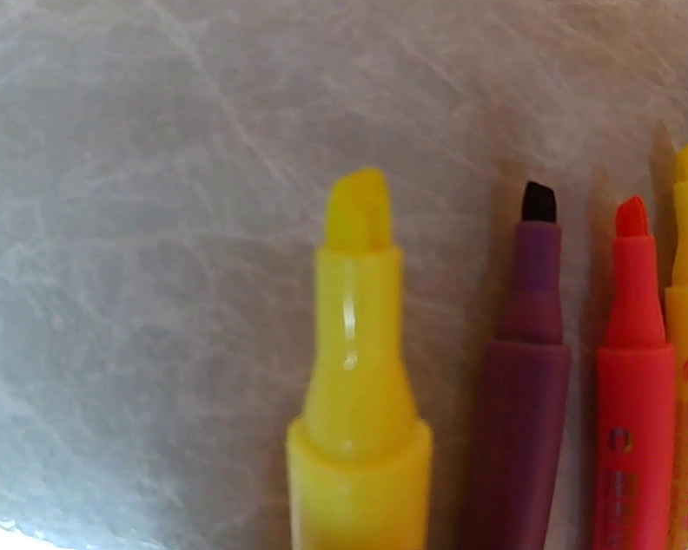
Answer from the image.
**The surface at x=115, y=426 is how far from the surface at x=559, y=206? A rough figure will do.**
9 centimetres.

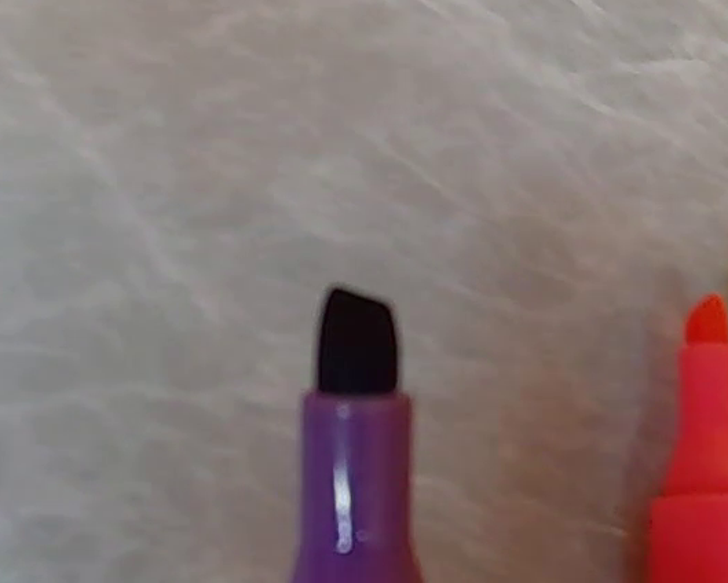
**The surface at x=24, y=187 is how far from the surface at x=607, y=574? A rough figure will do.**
9 centimetres.

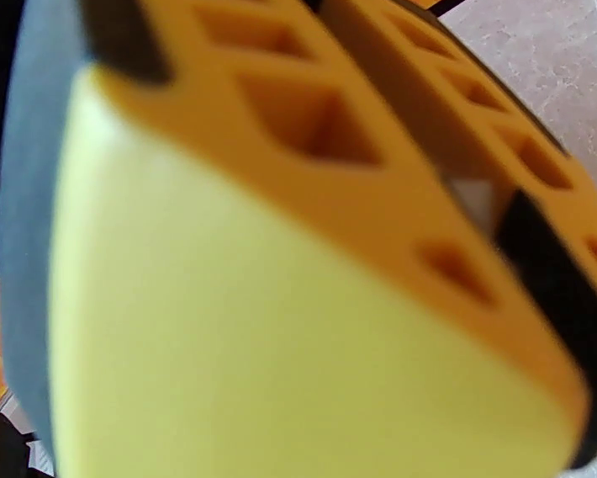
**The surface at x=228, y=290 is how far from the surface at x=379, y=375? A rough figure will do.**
1 centimetre.

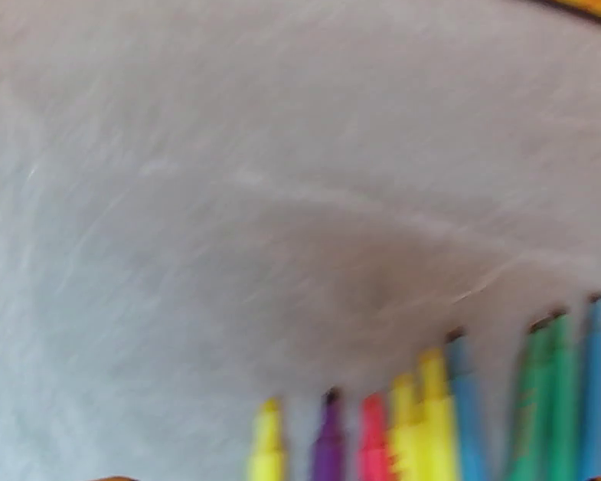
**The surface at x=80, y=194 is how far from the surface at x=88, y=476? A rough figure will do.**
16 centimetres.

